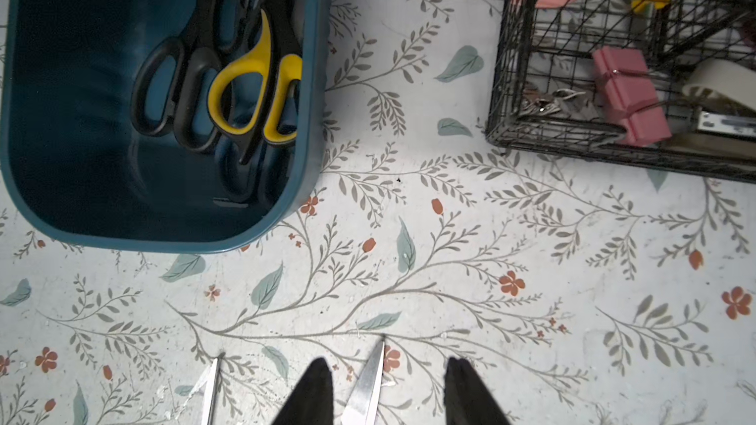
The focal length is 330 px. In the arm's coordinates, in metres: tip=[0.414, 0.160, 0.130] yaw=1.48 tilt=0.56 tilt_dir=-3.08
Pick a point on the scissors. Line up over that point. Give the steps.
Scissors: at (194, 48)
Spot straight below the gripper: (413, 288)
Error right in the picture ≈ -0.148 m
Error up in the picture ≈ 0.148 m
Picture right, in the arm's axes = (cos(yaw), sin(yaw)) = (cos(1.48), sin(1.48)) = (0.091, 0.996)
Picture up, in the arm's axes = (-sin(yaw), cos(yaw)) = (-0.996, 0.091)
Move = error right * picture right + error up * picture up = -0.148 * (0.091, 0.996) + 0.148 * (-0.996, 0.091) = (-0.161, -0.134) m
Goal = tip + move = (0.414, 0.160) + (-0.161, -0.134) = (0.253, 0.026) m
Distance to move = sqrt((-0.161)^2 + (-0.134)^2) = 0.209 m
Already lined up (within 0.02 m)? 0.209 >= 0.02, so no
